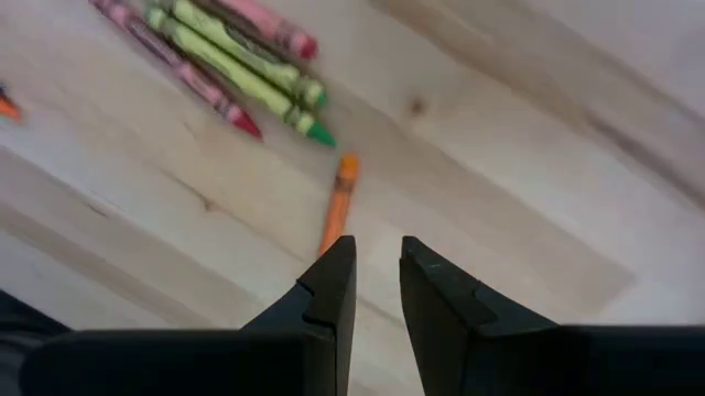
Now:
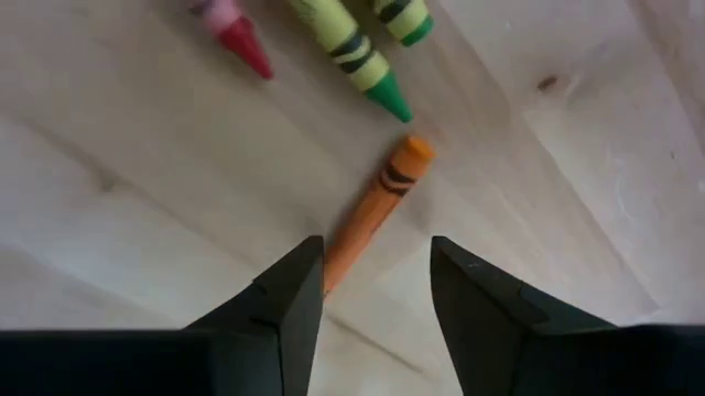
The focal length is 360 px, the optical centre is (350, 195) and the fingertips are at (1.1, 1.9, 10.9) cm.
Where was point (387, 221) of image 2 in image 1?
[349, 210]
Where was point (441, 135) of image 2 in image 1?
[362, 152]
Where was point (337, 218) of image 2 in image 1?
[324, 215]
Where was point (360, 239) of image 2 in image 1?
[339, 225]
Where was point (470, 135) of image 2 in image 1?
[382, 149]
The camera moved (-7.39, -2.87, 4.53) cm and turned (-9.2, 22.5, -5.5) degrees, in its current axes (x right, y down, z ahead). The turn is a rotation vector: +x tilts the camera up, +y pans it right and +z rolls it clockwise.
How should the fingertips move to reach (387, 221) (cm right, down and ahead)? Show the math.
In image 1: (349, 210)
Lens distortion: small
With the camera's turn undone = (349, 210) rotated by (9.2, -22.5, 5.5) degrees = (200, 143)
Parallax in x = 200 - 387 = -187 px
Pixels from centre = 200 - 350 = -150 px
Depth = (focal length × move right - pixels from centre × move ahead) / parallax = (360 × (-7.39) - (-150) × 4.53) / (-187) = (-2660.4 - (-679.5)) / (-187) = -1980.9 / (-187) = 10.6 cm
Right of the camera = (x - centre x) × depth / focal length = (387 - 350) × 10.6 / 360 = 1.1 cm
Down from the camera = (y - centre y) × depth / focal length = (221 - 195) × 10.6 / 360 = 0.8 cm
From the fingertips = (right, down, depth) - fingertips = (1.1, 0.8, 10.6) - (1.1, 1.9, 10.9) = (0.0, -1.1, -0.3) cm
Is that point where the fingertips would close? maybe
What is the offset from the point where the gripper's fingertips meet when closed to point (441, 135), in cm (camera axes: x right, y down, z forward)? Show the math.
In image 1: (362, 152)
Lens distortion: small
With the camera's turn undone = (362, 152) rotated by (9.2, -22.5, 5.5) degrees = (220, 80)
Parallax in x = 220 - 441 = -221 px
Pixels from centre = 220 - 350 = -130 px
Depth = (focal length × move right - pixels from centre × move ahead) / parallax = (360 × (-7.39) - (-130) × 4.53) / (-221) = (-2660.4 - (-588.9)) / (-221) = -2071.5 / (-221) = 9.4 cm
Right of the camera = (x - centre x) × depth / focal length = (441 - 350) × 9.4 / 360 = 2.4 cm
Down from the camera = (y - centre y) × depth / focal length = (135 - 195) × 9.4 / 360 = -1.6 cm
From the fingertips = (right, down, depth) - fingertips = (2.4, -1.6, 9.4) - (1.1, 1.9, 10.9) = (1.3, -3.5, -1.5) cm
Is that point where the fingertips would close? no
